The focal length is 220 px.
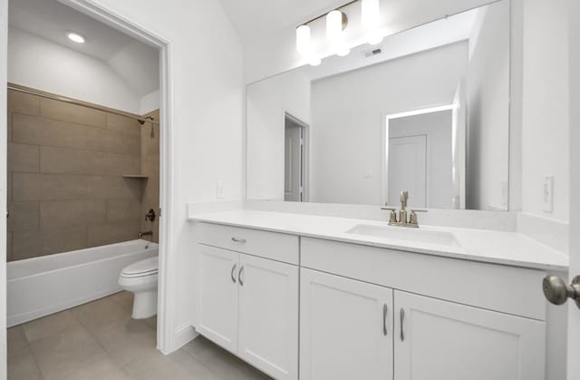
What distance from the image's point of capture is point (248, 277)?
1250mm

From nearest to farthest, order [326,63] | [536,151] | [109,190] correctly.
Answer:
[536,151]
[326,63]
[109,190]

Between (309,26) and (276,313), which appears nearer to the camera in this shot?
(276,313)

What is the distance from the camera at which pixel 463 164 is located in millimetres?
1261

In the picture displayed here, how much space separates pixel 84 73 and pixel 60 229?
1.67 metres

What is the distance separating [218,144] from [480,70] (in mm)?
1725

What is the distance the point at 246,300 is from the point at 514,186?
1476 millimetres

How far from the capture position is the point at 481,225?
3.80 feet

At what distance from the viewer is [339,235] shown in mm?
998

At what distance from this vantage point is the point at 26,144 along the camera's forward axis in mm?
2098

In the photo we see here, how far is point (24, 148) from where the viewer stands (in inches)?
82.1

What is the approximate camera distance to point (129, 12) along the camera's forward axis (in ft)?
4.12

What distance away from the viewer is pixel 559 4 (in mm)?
773

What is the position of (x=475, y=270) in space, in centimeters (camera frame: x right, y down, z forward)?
(60, 26, 73)

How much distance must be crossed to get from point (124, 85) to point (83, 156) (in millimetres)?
985

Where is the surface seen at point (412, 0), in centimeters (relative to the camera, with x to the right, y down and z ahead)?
(72, -111, 131)

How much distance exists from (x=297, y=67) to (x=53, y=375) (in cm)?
249

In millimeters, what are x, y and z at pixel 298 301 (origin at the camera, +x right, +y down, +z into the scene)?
(41, 534, 1072)

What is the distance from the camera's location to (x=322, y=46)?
164 centimetres

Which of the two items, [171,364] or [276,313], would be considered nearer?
[276,313]

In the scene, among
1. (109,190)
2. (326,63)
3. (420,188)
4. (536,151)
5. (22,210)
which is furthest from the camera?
(109,190)

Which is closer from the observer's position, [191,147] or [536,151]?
[536,151]

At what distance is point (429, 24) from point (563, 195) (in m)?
1.12
